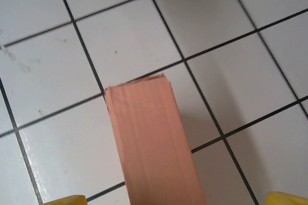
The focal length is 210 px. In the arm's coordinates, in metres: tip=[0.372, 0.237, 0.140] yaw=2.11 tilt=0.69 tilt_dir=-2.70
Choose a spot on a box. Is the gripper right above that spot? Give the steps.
Box: pixel (152, 167)
Where the gripper would land: (171, 198)
Gap right in the image ≈ -0.011 m
Gap up in the image ≈ 0.017 m
Image right, in the arm's axes = (cos(yaw), sin(yaw)) = (cos(2.11), sin(2.11)) = (-0.513, 0.858)
Image up, in the arm's axes = (-sin(yaw), cos(yaw)) = (-0.858, -0.513)
Move = gap right × image right + gap up × image up = -0.011 × (-0.513, 0.858) + 0.017 × (-0.858, -0.513) = (-0.009, -0.018) m
Goal = tip + move = (0.372, 0.237) + (-0.009, -0.018) = (0.363, 0.219) m
Length of the move = √((-0.009)² + (-0.018)²) = 0.02012 m
Lined up (within 0.02 m)? 0.02012 ≥ 0.02, so no
